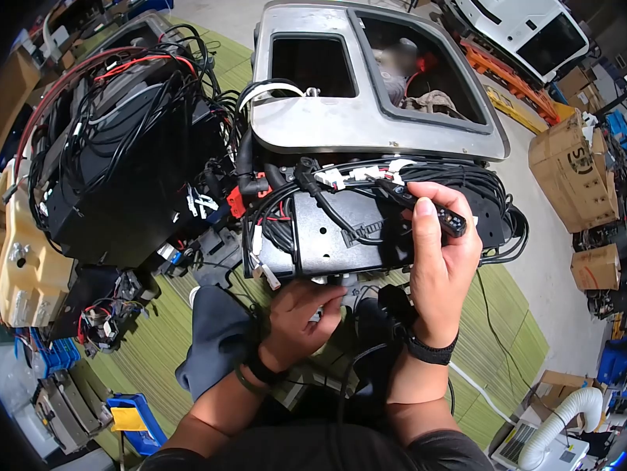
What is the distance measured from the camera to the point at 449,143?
0.264 m

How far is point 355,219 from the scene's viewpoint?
0.225m

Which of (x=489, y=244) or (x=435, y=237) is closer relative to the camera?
(x=435, y=237)

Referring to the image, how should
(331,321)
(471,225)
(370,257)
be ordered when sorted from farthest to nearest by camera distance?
1. (331,321)
2. (370,257)
3. (471,225)

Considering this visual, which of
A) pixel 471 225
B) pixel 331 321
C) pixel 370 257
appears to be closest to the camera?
pixel 471 225

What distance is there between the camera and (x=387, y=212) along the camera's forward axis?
0.756 ft

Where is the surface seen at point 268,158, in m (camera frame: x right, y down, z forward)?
(-0.053, -0.087, 0.264)

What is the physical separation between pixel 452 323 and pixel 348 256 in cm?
11.4

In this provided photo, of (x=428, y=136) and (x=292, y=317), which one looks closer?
(x=292, y=317)

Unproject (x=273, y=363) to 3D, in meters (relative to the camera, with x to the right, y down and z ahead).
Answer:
(-0.050, 0.155, 0.261)

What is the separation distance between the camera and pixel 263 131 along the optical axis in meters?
0.228

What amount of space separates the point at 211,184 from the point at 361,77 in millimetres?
285

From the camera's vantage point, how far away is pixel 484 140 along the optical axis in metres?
0.279

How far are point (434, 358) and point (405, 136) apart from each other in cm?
24.9

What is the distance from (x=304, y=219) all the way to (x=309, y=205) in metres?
0.015

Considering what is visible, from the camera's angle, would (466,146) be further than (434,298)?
Yes

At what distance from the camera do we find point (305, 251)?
0.215 meters

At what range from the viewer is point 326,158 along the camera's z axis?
0.889ft

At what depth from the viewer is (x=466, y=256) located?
0.148 m

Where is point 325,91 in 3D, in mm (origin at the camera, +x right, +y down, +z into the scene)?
(19, -259, 382)

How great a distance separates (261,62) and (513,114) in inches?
74.89

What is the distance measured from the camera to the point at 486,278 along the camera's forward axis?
88.9cm

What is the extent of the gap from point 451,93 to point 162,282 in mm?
1035
